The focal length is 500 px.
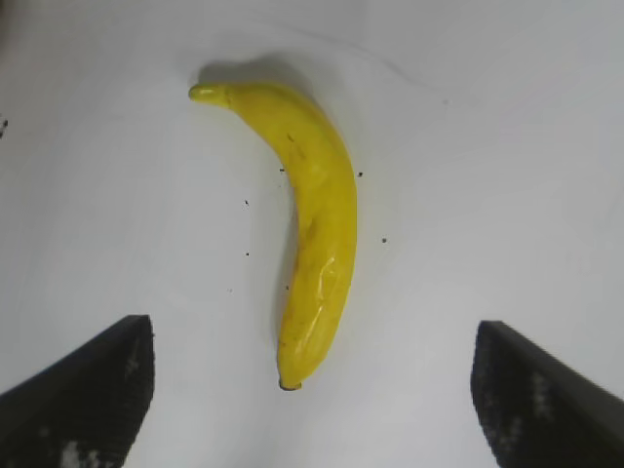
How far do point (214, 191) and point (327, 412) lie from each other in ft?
0.522

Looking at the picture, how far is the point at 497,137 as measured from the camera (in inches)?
11.79

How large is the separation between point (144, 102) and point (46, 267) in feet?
0.396

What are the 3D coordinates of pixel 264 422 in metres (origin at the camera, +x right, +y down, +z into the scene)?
(-0.033, 0.130, 0.326)

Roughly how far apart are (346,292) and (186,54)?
0.169m

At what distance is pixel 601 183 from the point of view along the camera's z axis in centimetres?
30.1

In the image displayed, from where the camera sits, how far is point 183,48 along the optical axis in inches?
11.70

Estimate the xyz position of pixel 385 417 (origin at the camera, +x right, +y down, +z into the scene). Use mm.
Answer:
(45, 126, 324)

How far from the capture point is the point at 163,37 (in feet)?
0.973

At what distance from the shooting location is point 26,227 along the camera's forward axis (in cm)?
31.3

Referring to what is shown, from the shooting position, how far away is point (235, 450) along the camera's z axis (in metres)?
0.329

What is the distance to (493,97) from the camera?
29.6 cm

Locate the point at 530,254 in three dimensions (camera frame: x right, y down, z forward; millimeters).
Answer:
(132, 19, 308)

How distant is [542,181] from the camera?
0.302 m

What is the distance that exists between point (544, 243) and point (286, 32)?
0.200 metres

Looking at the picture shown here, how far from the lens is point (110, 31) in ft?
0.974

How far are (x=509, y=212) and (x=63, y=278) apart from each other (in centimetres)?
27.9

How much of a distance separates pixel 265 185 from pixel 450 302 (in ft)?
0.448
